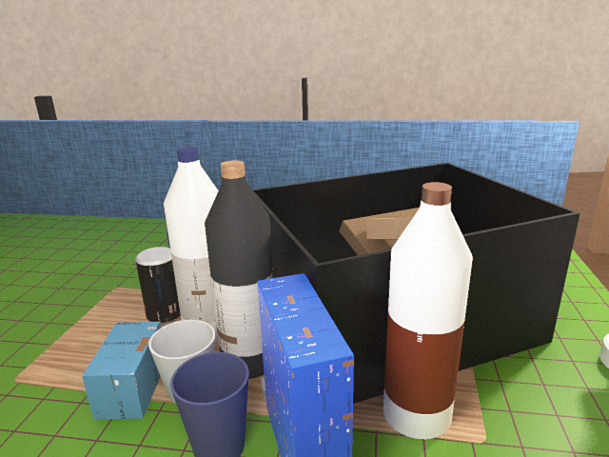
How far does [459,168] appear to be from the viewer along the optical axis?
0.881 m

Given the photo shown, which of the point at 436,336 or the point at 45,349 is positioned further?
the point at 45,349

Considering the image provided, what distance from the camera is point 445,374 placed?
54.2cm

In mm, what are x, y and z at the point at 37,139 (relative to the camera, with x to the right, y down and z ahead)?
(-738, -246, 1295)

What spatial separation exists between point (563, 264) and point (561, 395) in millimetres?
184

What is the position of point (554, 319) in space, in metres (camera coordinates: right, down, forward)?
(0.386, 0.141, 0.725)

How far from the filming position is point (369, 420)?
0.606 m

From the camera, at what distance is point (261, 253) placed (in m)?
0.621

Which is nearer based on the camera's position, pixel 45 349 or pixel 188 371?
pixel 188 371

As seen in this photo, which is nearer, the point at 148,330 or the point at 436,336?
the point at 436,336

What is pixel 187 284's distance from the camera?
72.2 centimetres

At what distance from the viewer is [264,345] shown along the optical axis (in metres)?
0.569

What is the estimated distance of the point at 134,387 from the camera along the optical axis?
59.8 centimetres

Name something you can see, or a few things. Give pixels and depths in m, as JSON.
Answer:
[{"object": "box", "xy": [123, 372], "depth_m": 0.593}, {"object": "can", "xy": [158, 285], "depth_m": 0.784}, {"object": "bottle", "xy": [190, 236], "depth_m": 0.688}, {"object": "cup", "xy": [216, 418], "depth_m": 0.506}]

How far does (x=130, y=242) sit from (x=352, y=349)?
2.442 feet

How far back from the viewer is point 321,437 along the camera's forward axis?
451 millimetres

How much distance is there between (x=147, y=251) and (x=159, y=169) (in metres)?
0.524

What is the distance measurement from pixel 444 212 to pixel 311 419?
246 mm
